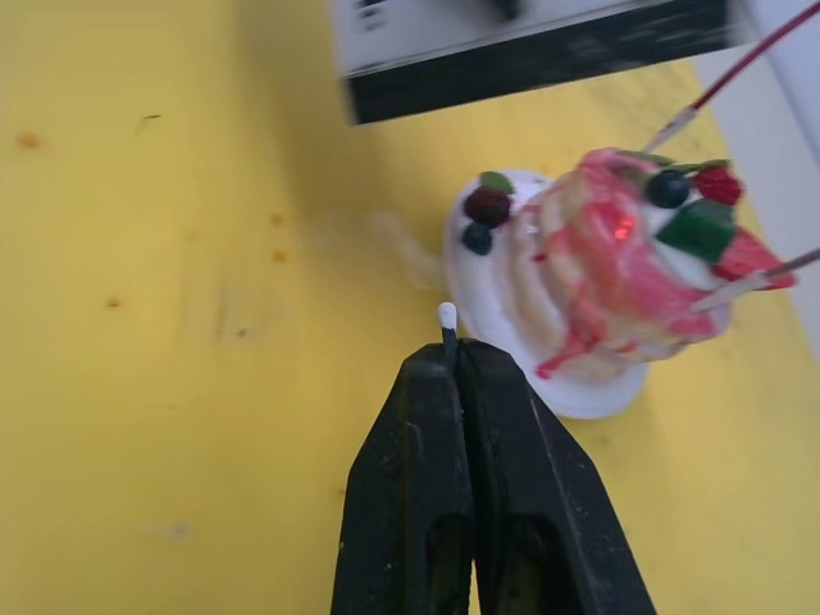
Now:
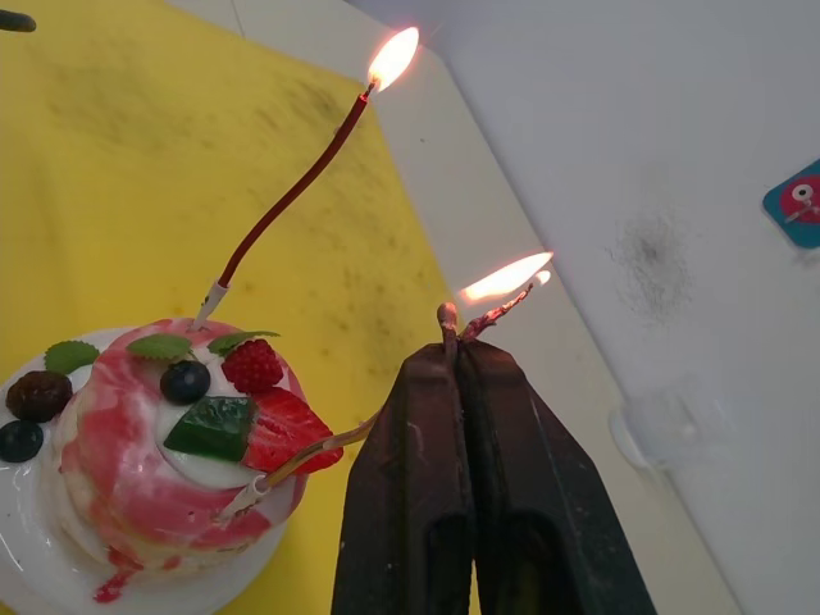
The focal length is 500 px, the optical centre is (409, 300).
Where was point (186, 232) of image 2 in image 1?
[544, 104]
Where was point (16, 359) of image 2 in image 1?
[454, 180]
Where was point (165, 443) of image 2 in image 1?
[659, 237]
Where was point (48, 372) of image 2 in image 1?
[493, 189]
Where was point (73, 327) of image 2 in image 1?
[484, 165]
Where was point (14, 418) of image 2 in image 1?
[473, 221]
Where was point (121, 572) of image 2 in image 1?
[565, 355]
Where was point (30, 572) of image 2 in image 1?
[497, 338]
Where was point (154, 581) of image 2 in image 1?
[579, 373]
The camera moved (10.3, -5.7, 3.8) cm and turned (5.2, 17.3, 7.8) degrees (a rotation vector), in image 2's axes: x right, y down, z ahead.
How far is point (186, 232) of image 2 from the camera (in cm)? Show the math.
In image 1: (544, 104)
Lens distortion: small
Corrected for the turn = (544, 104) rotated by (-5.2, -17.3, -7.8) degrees = (365, 154)
Shift in x = 365 - 186 = 179 px
Pixels from centre = 365 - 409 = -44 px
Depth = (focal length * move right - pixels from centre * move ahead) / shift = (500 * 10.3 - (-44) * 3.8) / 179 = (5150 - (-167.2)) / 179 = 5317.2 / 179 = 29.7 cm
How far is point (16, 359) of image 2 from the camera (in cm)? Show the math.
In image 1: (454, 180)
Lens distortion: small
Corrected for the turn = (454, 180) rotated by (-5.2, -17.3, -7.8) degrees = (288, 230)
Shift in x = 288 - 16 = 272 px
Pixels from centre = 288 - 409 = -121 px
Depth = (focal length * move right - pixels from centre * move ahead) / shift = (500 * 10.3 - (-121) * 3.8) / 272 = (5150 - (-459.8)) / 272 = 5609.8 / 272 = 20.6 cm
